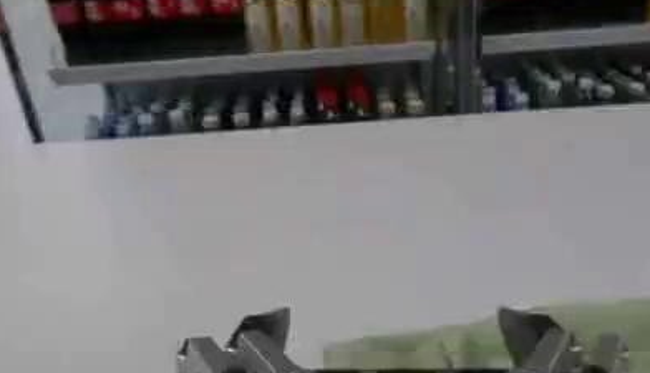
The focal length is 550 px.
Q: So how far away from us is point 639,368 in this picture?
Options: 12.2 cm | 25.7 cm | 17.8 cm | 37.3 cm
A: 25.7 cm
Q: Point 15,203 is how far from the camera?
Options: 76.8 cm | 116.9 cm | 50.5 cm
A: 50.5 cm
Q: Point 571,254 and point 120,174: which is further from the camera?
Options: point 571,254 | point 120,174
A: point 120,174
Q: Checking: how far is point 148,204 from my camera right now?
Options: 23.1 cm | 99.6 cm | 206.8 cm | 48.0 cm
A: 48.0 cm
Q: Find the distance between point 422,106 and the camera.
Options: 220.0 cm | 80.4 cm | 133.0 cm | 48.6 cm
A: 133.0 cm
Q: What's the 3D distance point 148,204 to point 15,203?
Options: 22.9 cm | 7.0 cm | 12.6 cm
A: 12.6 cm
Q: How far away does point 166,239 sit from the point where this was shot?
Options: 42.6 cm | 88.5 cm
A: 42.6 cm
